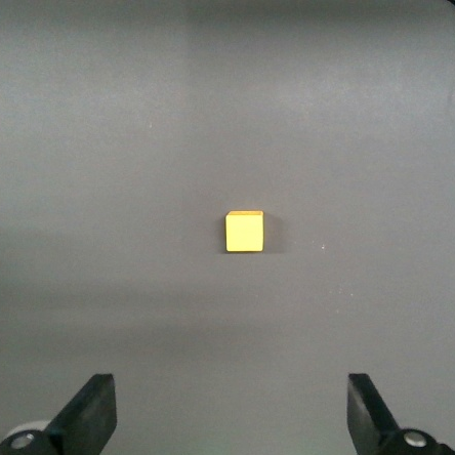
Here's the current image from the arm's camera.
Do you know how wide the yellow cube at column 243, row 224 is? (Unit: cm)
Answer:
5 centimetres.
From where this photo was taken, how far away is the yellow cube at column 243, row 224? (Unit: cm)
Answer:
55 centimetres.
